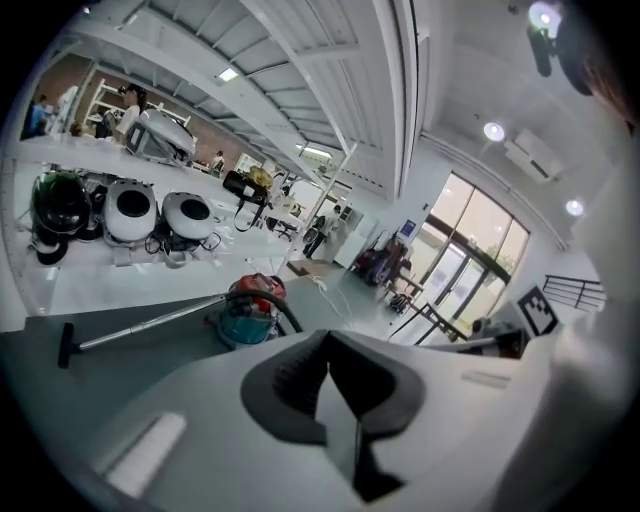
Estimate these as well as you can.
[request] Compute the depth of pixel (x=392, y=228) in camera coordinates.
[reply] 403.9cm or so.
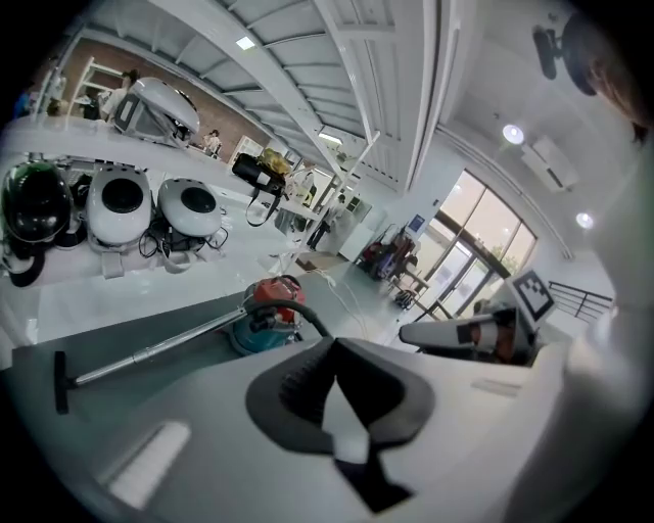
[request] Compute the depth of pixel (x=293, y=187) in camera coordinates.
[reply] 130.0cm or so.
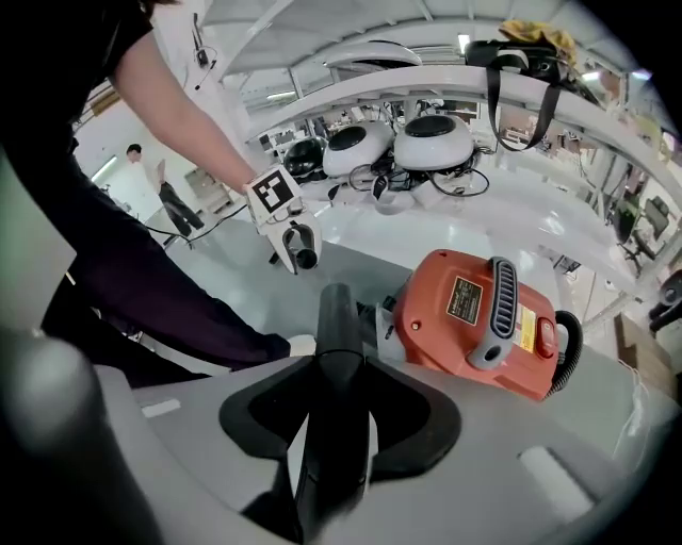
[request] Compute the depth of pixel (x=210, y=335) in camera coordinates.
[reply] 29.5cm or so.
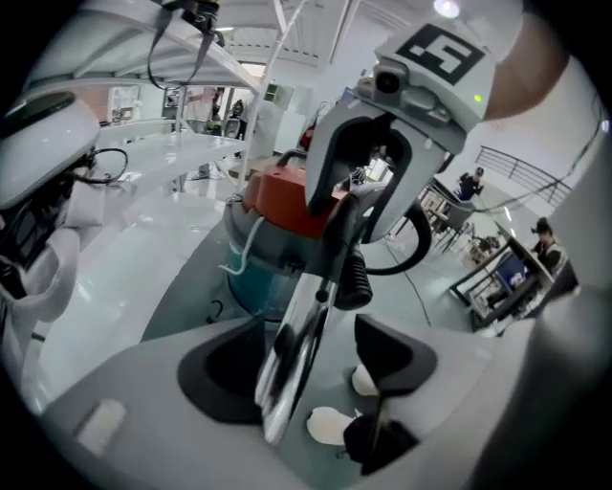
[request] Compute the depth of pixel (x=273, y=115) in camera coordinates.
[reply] 253.9cm or so.
